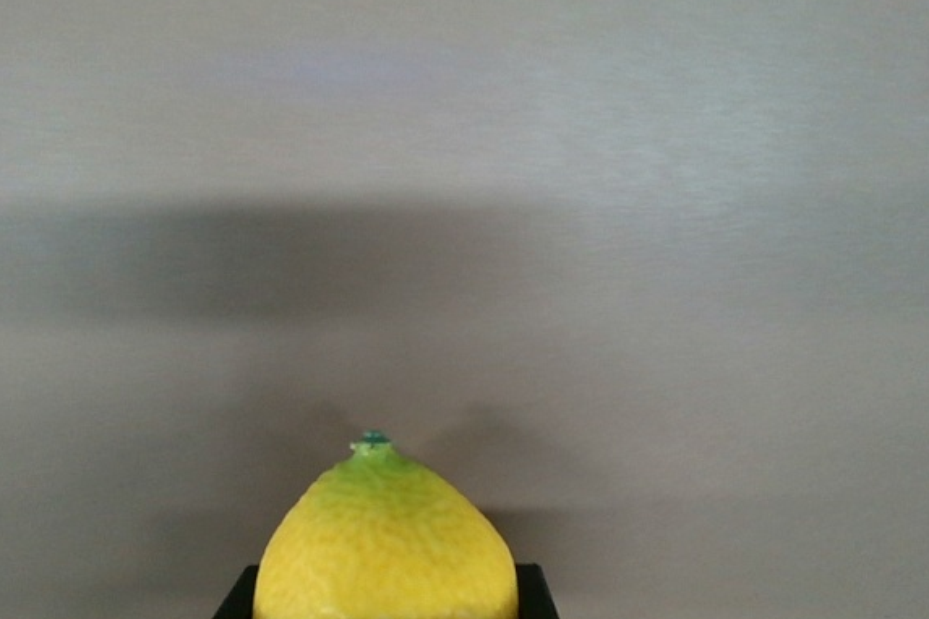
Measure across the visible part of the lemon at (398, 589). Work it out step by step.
Physical size ~ 5.3 cm
Endpoints: (256, 589), (516, 589)
Apparent size = 516 - 256 = 260 px
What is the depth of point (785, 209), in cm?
14.7
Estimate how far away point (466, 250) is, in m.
0.15
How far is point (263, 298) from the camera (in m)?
0.16
